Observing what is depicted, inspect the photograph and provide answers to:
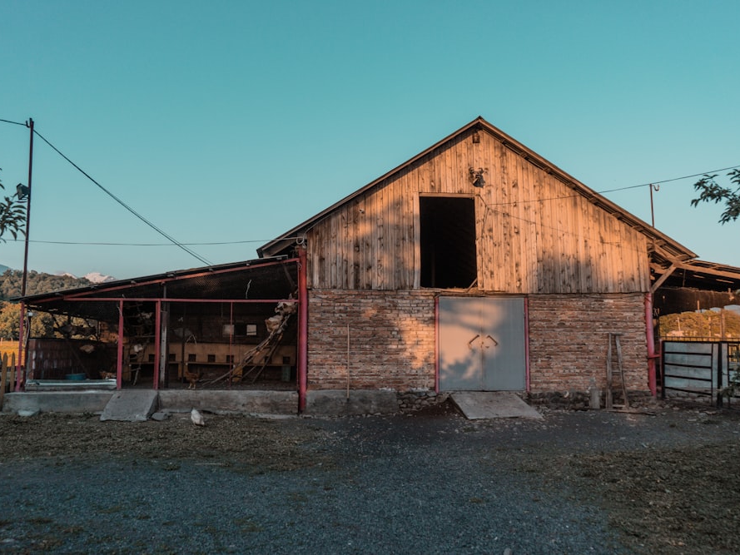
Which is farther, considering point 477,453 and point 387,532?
point 477,453

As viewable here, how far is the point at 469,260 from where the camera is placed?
17368 mm

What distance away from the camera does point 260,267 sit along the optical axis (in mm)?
12661

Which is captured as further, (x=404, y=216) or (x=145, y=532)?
(x=404, y=216)

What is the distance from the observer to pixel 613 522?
5.50m

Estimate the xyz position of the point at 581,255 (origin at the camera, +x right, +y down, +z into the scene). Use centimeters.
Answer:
(544, -58, 1350)

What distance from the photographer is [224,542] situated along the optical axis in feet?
15.9

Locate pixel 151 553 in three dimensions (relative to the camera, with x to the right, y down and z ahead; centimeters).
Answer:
(-189, 239, 451)

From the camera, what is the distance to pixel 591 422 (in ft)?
37.4

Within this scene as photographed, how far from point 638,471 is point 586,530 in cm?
277

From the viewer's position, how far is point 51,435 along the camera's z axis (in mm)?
9816

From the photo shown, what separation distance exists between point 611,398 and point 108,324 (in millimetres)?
17617

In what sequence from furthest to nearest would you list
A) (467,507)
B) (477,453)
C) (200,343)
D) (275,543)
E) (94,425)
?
(200,343), (94,425), (477,453), (467,507), (275,543)

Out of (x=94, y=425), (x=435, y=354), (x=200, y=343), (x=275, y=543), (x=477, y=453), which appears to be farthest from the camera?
(x=200, y=343)

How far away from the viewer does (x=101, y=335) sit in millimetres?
19397

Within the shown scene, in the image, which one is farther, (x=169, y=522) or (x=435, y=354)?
(x=435, y=354)

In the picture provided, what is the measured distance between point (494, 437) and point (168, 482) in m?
6.07

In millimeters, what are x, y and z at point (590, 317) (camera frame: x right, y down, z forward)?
(5597, 1014, 13306)

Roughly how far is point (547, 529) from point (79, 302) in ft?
40.8

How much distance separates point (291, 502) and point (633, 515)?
3804 millimetres

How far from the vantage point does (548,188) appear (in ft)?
45.1

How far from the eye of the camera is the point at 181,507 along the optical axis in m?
5.87

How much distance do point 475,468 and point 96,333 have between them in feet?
49.8
